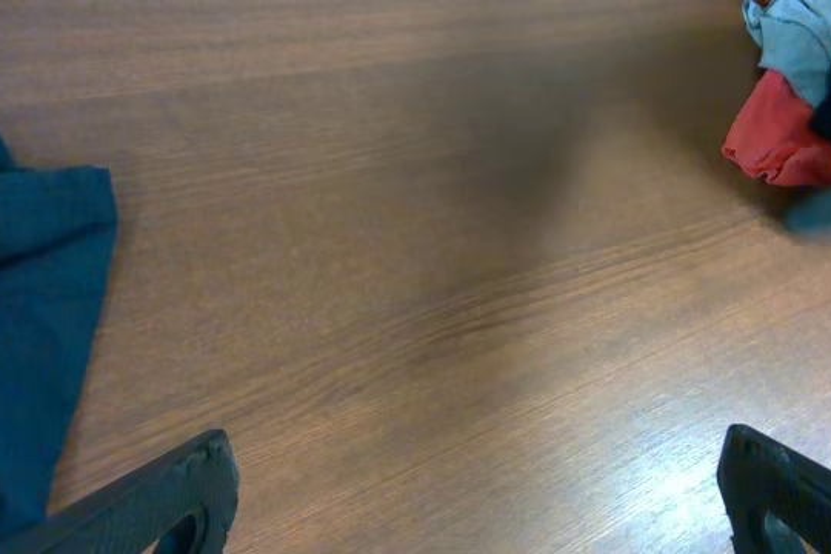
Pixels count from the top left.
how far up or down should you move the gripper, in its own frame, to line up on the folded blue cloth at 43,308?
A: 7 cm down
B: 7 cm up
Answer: A: 7 cm down
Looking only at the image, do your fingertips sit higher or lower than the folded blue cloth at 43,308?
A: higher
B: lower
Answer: B: lower
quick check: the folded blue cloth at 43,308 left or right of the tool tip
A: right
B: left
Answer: B: left
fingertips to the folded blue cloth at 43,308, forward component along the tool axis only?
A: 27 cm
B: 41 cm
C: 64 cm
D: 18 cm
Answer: D: 18 cm
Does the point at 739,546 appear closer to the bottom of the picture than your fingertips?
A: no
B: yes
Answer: B: yes
